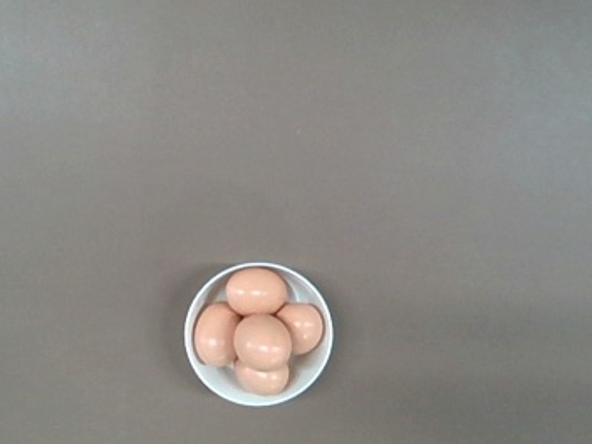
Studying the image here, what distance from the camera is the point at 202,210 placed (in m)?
0.555

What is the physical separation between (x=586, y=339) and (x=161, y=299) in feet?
1.243

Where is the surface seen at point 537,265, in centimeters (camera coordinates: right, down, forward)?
(21.0, 3.8, 58.7)

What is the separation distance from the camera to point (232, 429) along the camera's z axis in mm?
580

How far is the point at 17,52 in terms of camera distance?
52.7cm

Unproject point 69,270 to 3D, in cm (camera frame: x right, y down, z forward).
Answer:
(-19.7, 4.2, 55.1)

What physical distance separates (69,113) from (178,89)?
95 mm

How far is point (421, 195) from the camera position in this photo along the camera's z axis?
1.874 feet

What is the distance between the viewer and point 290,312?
0.532 meters

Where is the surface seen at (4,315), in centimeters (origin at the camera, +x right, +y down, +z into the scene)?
(-25.7, 8.3, 55.0)

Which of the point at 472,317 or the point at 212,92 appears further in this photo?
the point at 472,317

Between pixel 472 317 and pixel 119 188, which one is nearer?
pixel 119 188

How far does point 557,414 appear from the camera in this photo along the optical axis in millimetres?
604

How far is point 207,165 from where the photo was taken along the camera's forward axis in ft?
1.810

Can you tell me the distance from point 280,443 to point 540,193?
0.318 meters

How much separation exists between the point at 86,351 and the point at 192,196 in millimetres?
166

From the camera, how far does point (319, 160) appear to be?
1.837ft

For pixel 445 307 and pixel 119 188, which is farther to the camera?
pixel 445 307

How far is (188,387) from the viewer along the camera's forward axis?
1.876 ft

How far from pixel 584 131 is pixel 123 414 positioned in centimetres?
47.3

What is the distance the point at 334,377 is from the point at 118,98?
30.9 centimetres
